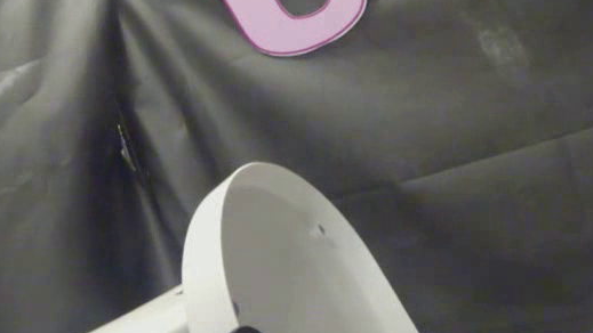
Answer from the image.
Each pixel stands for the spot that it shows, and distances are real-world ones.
- pixel (88, 245) to pixel (160, 165) straight line: 24.1 centimetres
- camera range to pixel (423, 5): 61.4 centimetres
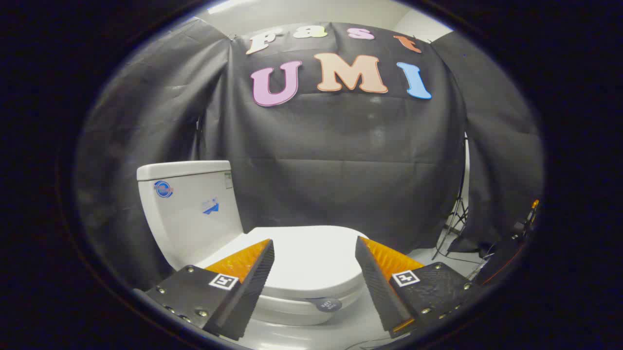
- pixel (320, 201) to pixel (223, 159) straight line: 58.2 centimetres
- camera range to pixel (287, 147): 72.3 centimetres
